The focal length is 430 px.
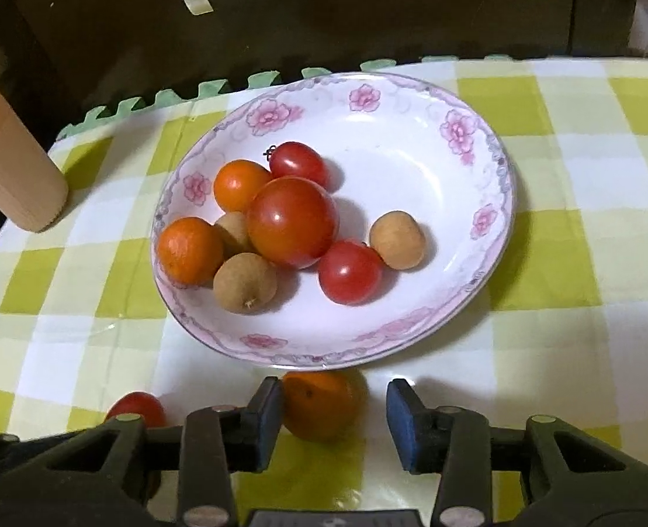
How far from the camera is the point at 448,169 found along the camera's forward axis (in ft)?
0.731

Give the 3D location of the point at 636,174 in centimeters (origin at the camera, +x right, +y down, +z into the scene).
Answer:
(18.2, -5.5, 20.3)

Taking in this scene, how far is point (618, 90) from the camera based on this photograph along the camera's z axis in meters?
0.234

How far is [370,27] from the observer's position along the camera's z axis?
0.935ft

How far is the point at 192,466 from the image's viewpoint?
6.9cm

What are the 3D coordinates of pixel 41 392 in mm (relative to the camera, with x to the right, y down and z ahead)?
(-176, 77, 221)

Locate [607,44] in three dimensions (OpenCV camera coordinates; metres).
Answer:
(0.207, -0.166, 0.241)

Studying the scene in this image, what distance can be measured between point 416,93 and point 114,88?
11.43 inches

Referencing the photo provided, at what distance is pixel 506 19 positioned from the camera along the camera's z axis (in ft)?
0.834

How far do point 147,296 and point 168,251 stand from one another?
6.2 centimetres

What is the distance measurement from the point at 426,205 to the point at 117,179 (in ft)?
0.764

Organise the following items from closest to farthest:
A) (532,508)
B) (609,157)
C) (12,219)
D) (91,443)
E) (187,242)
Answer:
(532,508)
(91,443)
(187,242)
(609,157)
(12,219)

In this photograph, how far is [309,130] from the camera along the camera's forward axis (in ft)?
0.863

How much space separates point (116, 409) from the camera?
0.171m

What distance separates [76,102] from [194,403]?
13.89 inches

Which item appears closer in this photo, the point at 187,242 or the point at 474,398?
the point at 474,398

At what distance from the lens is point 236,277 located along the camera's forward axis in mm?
193

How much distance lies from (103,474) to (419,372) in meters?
0.145

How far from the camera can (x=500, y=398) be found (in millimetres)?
168

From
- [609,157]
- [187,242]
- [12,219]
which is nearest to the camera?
[187,242]

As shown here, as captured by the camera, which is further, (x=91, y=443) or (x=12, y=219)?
(x=12, y=219)

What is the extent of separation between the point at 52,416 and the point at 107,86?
0.992ft

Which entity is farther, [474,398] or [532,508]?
[474,398]
